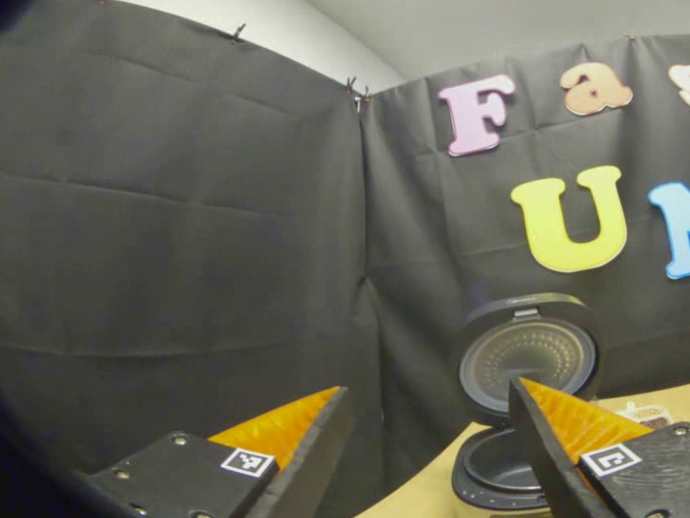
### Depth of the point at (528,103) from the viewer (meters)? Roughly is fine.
0.90 m

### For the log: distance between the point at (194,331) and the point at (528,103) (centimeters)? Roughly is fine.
132 cm

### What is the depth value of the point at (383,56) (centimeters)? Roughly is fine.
273 cm

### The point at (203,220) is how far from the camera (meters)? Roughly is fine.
0.80 m

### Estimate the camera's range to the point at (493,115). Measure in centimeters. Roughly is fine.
97 cm

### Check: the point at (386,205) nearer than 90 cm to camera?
No

